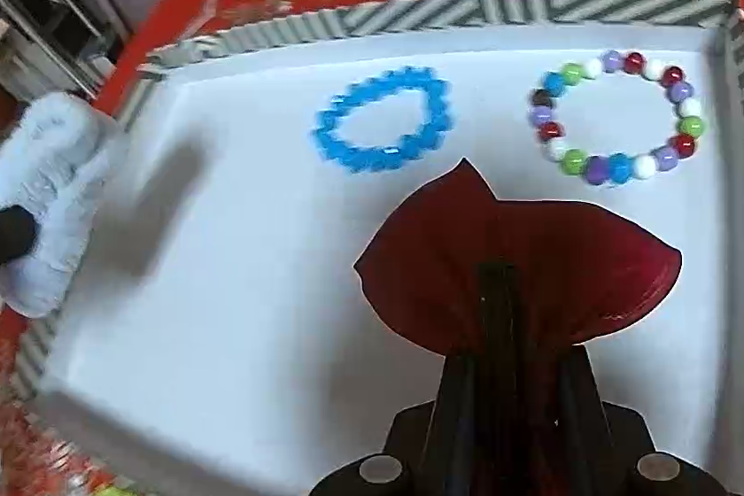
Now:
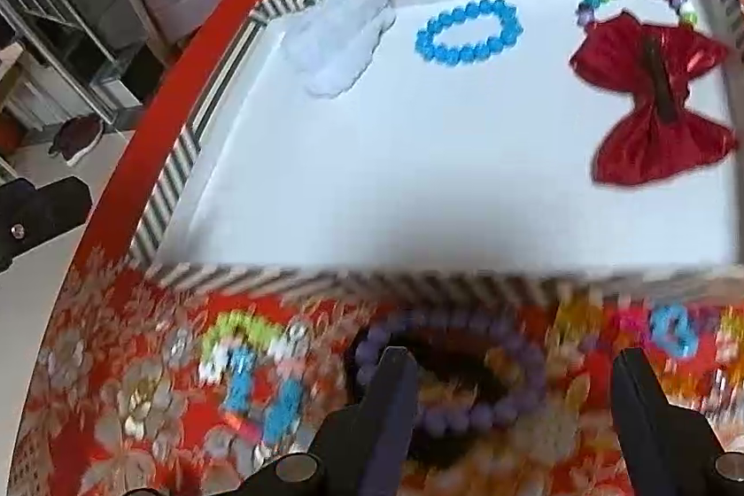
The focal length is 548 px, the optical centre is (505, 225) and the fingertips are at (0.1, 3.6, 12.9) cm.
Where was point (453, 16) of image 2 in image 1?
[366, 90]
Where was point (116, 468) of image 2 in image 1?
out of view
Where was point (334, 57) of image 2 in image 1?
[229, 136]
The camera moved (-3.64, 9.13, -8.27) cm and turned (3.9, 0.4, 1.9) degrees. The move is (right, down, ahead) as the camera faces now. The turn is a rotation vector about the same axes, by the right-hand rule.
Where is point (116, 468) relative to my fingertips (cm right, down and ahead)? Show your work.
Match in image 1: out of view, so can't triangulate
Estimated depth ≈ 22.8 cm
Right of the camera ≈ -21.9 cm
Down from the camera ≈ 13.7 cm
Offset = (right, down, depth) − fingertips = (-21.9, 13.7, 22.8) − (0.1, 3.6, 12.9) = (-22.0, 10.1, 9.9) cm
Would closing now pinch that exact spot? no
